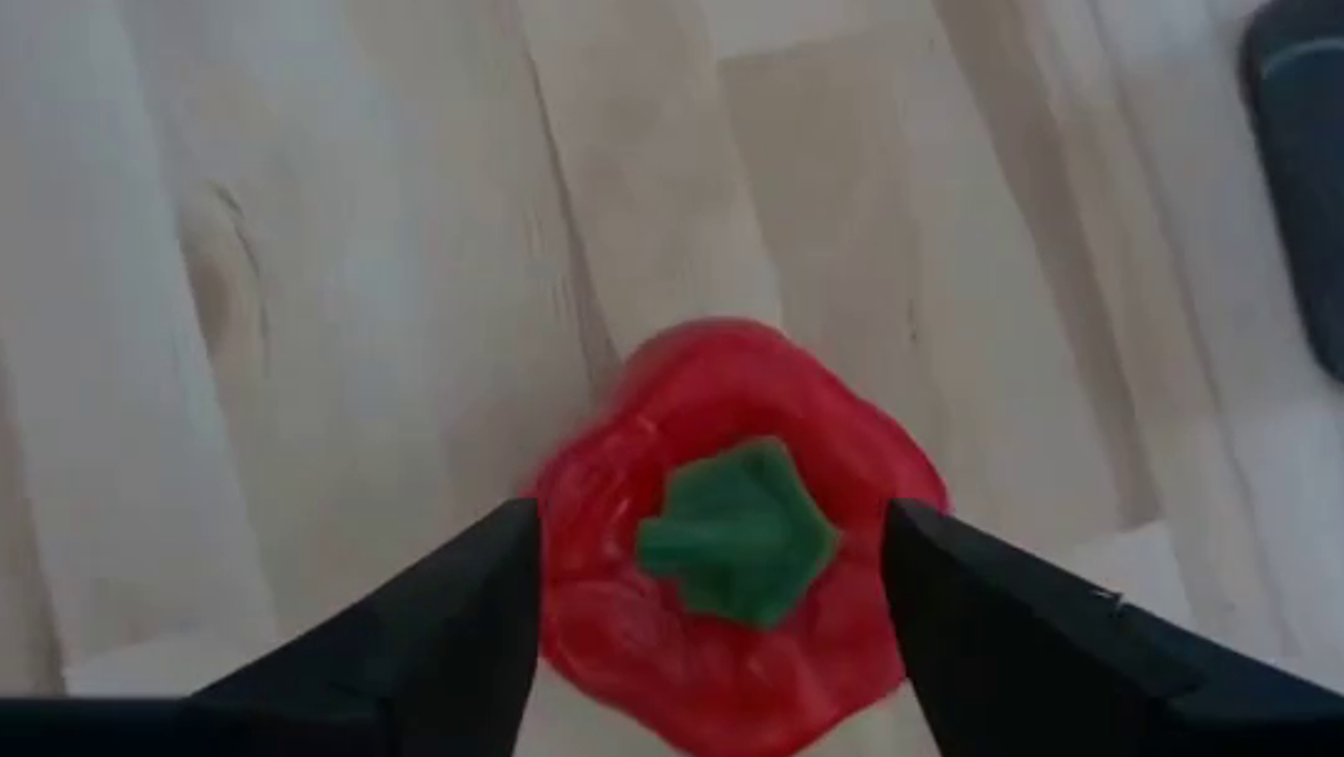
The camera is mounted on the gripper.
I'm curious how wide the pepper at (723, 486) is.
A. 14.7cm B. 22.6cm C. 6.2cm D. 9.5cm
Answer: C
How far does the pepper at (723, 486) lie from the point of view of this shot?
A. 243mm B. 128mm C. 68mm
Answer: B
